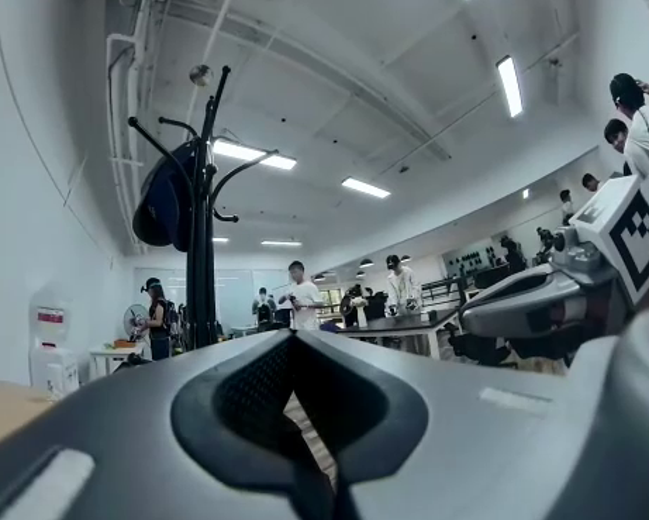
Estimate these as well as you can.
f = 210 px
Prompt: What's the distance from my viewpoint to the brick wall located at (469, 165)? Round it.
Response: I don't see the brick wall anywhere in the frame.

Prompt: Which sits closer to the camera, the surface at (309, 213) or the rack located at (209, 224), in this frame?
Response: The rack located at (209, 224) is in front.

